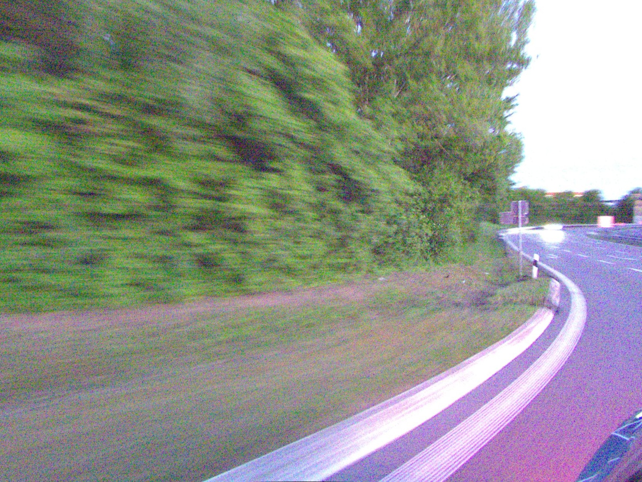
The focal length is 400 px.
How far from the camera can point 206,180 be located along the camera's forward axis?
23.3ft

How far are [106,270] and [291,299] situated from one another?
3533 millimetres

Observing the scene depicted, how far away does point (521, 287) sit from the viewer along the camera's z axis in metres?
11.9

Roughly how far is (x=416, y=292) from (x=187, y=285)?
240 inches

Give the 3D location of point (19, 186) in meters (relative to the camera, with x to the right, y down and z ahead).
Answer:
(-4.22, -0.74, 5.40)

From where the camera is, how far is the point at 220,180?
7.85 meters

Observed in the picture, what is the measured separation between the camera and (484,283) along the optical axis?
1443cm

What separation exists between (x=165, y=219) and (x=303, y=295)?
10.3 feet

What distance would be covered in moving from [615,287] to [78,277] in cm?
1423

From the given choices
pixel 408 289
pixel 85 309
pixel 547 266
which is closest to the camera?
pixel 85 309

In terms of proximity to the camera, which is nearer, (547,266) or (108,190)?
(108,190)

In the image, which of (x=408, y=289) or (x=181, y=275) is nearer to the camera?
(x=181, y=275)

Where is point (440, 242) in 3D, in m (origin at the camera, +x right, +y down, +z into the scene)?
(5.27, 0.04, 17.83)

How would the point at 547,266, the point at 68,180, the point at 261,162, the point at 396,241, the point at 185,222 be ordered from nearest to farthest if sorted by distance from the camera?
1. the point at 68,180
2. the point at 185,222
3. the point at 261,162
4. the point at 396,241
5. the point at 547,266

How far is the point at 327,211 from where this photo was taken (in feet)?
34.6

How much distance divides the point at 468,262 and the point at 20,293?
1717 centimetres

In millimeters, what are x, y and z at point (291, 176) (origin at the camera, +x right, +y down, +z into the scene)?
(-582, -1209, 7743)

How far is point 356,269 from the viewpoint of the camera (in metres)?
11.5

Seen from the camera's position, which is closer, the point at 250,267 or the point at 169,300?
the point at 169,300

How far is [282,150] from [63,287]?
4547mm

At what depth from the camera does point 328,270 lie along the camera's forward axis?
9.99 metres

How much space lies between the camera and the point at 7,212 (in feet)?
18.3

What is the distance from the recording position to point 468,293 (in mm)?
11909
